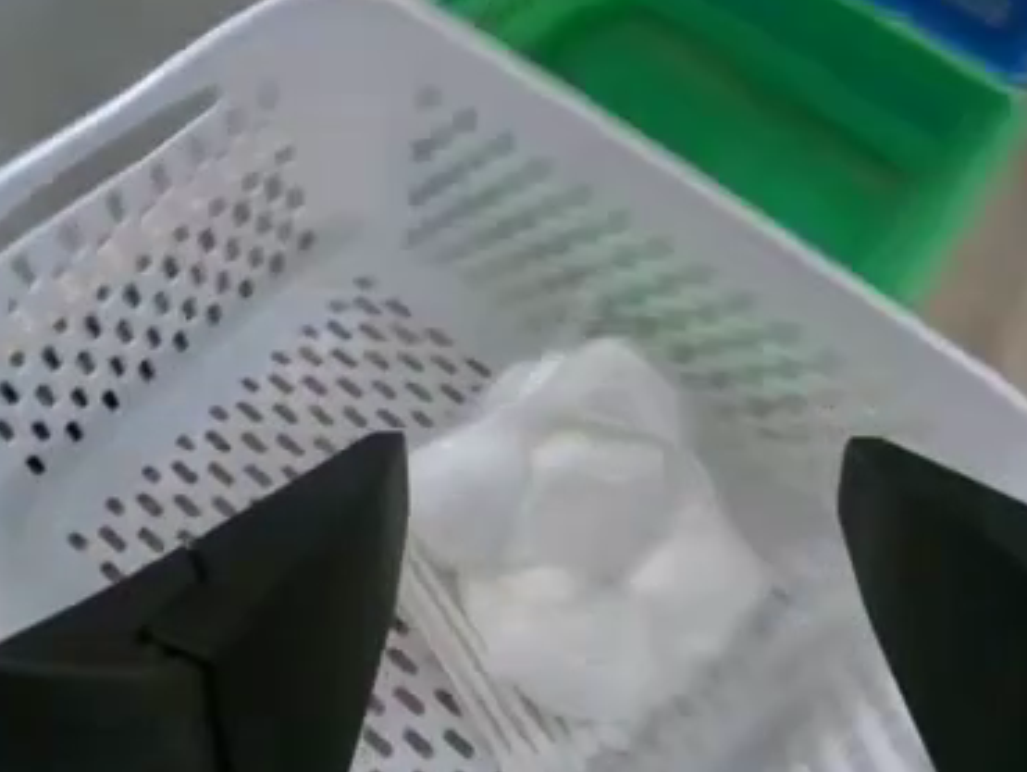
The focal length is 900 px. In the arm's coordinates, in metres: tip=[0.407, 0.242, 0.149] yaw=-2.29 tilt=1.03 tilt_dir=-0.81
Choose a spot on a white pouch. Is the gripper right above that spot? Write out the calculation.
White pouch: pixel (584, 520)
Going straight down, the gripper lands at: (553, 675)
Gap right in the picture ≈ 0.005 m
Gap up in the picture ≈ 0.025 m
Picture right, in the arm's axes = (cos(yaw), sin(yaw)) = (cos(-2.29), sin(-2.29)) = (-0.659, -0.752)
Picture up, in the arm's axes = (-sin(yaw), cos(yaw)) = (0.752, -0.659)
Move = gap right * picture right + gap up * picture up = 0.005 * (-0.659, -0.752) + 0.025 * (0.752, -0.659) = (0.016, -0.020) m
New position = tip + move = (0.407, 0.242) + (0.016, -0.020) = (0.423, 0.222) m
Length of the move = sqrt(0.016^2 + (-0.020)^2) = 0.026 m
Lined up (within 0.02 m)? 0.026 >= 0.02, so no
